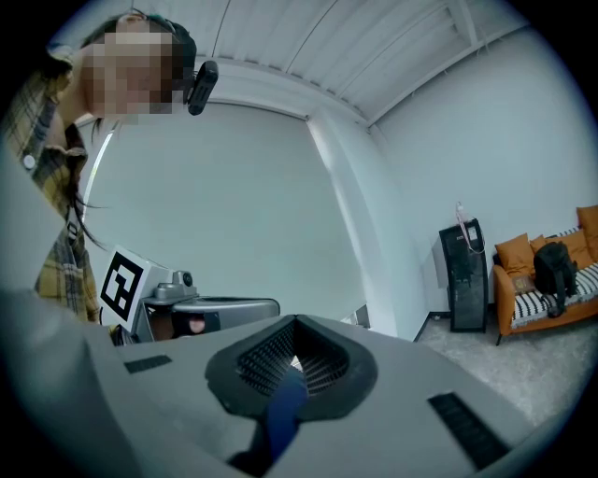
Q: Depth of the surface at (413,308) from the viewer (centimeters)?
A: 102.3
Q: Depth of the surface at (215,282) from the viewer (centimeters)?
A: 57.2
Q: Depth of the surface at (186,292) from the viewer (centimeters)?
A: 13.8
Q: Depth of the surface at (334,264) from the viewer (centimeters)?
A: 92.2
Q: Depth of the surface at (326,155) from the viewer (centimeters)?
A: 113.2
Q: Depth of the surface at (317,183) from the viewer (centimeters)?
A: 103.5
